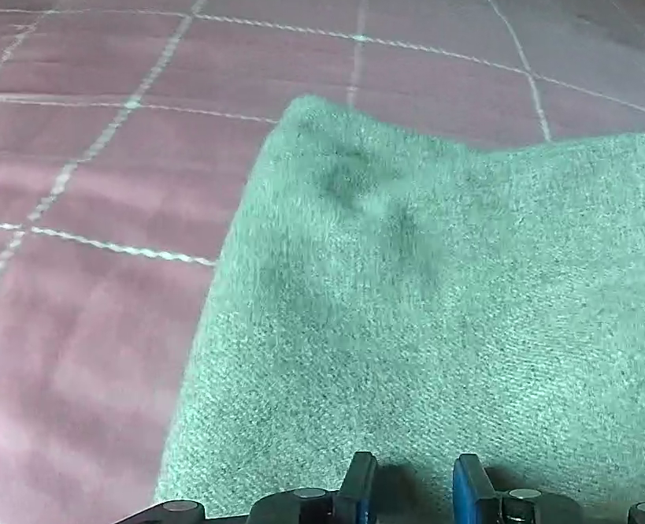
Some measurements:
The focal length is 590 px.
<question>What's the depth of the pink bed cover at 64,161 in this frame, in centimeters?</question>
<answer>27.9cm</answer>
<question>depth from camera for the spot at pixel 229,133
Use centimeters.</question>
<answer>31.4cm</answer>
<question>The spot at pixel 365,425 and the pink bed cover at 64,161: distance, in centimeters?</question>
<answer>21.4cm</answer>
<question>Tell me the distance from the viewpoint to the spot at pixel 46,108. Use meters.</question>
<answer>0.319m</answer>
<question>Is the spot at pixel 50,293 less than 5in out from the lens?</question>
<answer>no</answer>
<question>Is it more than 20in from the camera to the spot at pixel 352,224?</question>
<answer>no</answer>
